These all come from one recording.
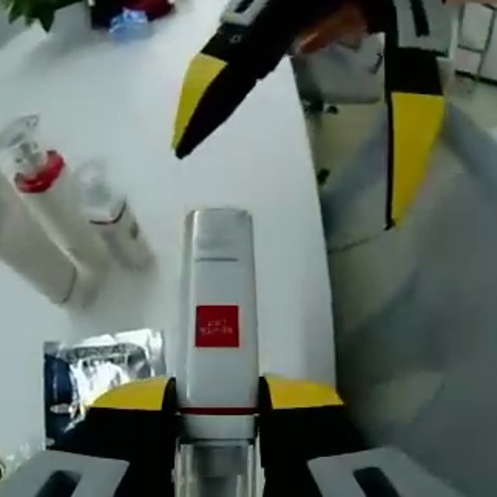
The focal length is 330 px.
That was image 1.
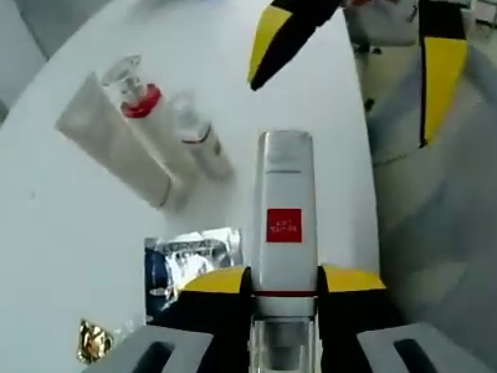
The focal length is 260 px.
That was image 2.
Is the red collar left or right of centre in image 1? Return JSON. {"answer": "left"}
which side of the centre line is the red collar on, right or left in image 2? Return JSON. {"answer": "left"}
